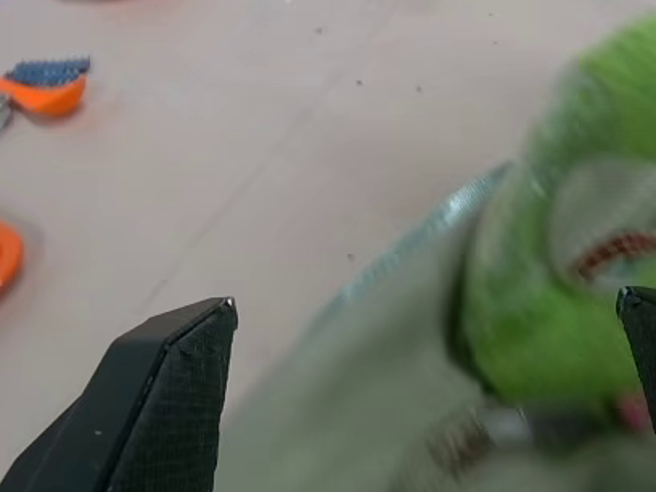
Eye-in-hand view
(1) In this picture, how far from the camera is point x=391, y=10? [cm] Digits only.
Solution: 53.6
(2) In this picture, how far from the camera is point x=333, y=69? [cm] Digits only.
Solution: 48.7
(3) In this picture, how far from the camera is point x=145, y=328? [cm] Digits only.
Solution: 8.7
(4) In this picture, how far from the camera is point x=116, y=372? [cm] Digits only.
Solution: 7.4
(5) In this picture, how far from the camera is point x=79, y=285? [cm] Digits only.
Solution: 37.3
(6) In this picture, how far from the camera is point x=214, y=410? [cm] Digits only.
Solution: 9.1
(7) how far is point x=214, y=410 from point x=145, y=328 in real life
[cm] Digits only.
Solution: 1.6
(8) Between point x=391, y=10 and point x=79, y=285, how far is it? [cm] Digits only.
Solution: 33.6
